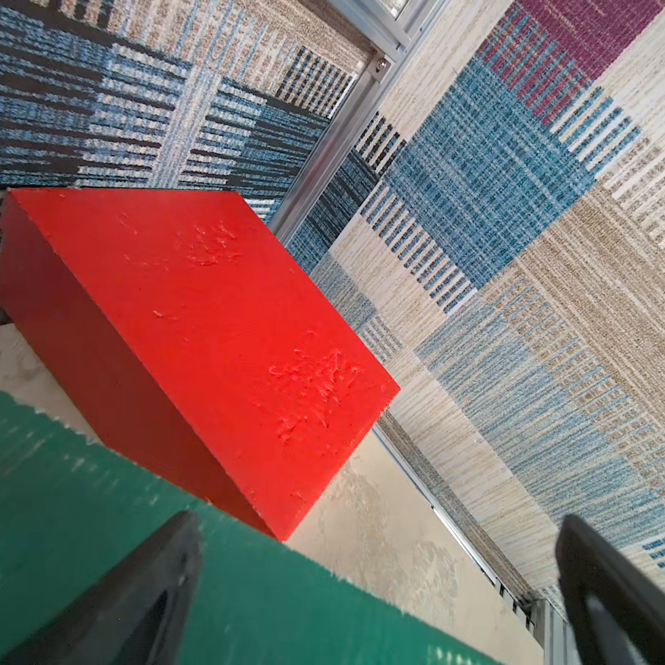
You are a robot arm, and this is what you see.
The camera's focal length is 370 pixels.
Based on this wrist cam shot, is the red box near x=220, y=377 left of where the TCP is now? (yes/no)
Yes
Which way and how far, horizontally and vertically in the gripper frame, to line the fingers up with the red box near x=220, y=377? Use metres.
left 0.134 / down 0.090
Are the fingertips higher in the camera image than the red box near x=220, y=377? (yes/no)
No
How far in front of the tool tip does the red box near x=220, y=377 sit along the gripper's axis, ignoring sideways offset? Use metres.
0.194
